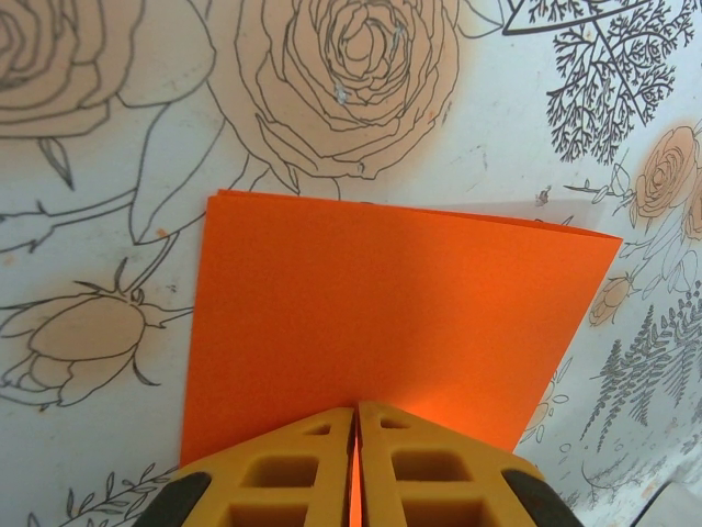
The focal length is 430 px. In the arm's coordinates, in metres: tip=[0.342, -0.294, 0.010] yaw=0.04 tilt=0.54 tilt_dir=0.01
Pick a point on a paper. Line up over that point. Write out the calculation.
Paper: at (384, 296)
Going straight down, the gripper lands at: (353, 422)
Offset right in the image ≈ 0.005 m
Offset up in the image ≈ 0.032 m
Image right, in the arm's axes = (cos(yaw), sin(yaw)) = (cos(0.04), sin(0.04)) = (0.999, 0.040)
Image up, in the arm's axes = (-sin(yaw), cos(yaw)) = (-0.040, 0.999)
Move = offset right × image right + offset up × image up = 0.005 × (0.999, 0.040) + 0.032 × (-0.040, 0.999) = (0.004, 0.032) m
New position = tip + move = (0.342, -0.294) + (0.004, 0.032) = (0.346, -0.262) m
Length of the move = √(0.004² + 0.032²) = 0.032 m
Lined up before the move (within 0.02 m)? 0.032 ≥ 0.02, so no
